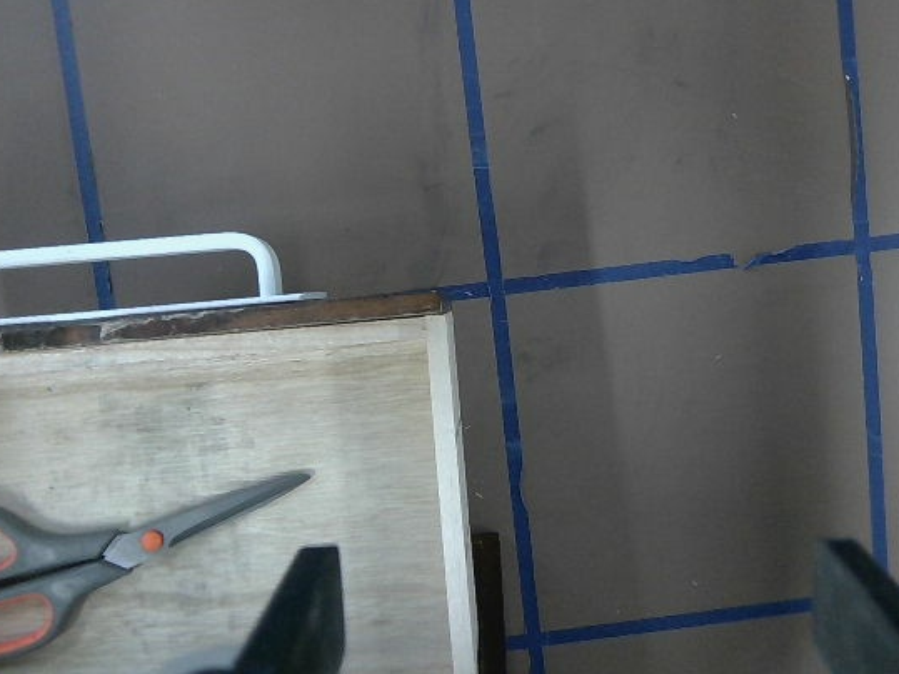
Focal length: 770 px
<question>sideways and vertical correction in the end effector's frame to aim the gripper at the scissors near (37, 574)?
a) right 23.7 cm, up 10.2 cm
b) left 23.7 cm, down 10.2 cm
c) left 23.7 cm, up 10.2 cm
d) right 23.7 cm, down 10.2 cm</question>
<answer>b</answer>
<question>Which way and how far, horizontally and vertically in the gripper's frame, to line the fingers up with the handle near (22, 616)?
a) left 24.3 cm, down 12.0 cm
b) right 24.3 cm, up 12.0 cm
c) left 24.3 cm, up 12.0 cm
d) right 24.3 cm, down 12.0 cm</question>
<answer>a</answer>
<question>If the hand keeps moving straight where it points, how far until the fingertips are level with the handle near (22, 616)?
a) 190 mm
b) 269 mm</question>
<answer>a</answer>
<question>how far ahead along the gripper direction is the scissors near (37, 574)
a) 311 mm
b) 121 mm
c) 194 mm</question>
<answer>c</answer>
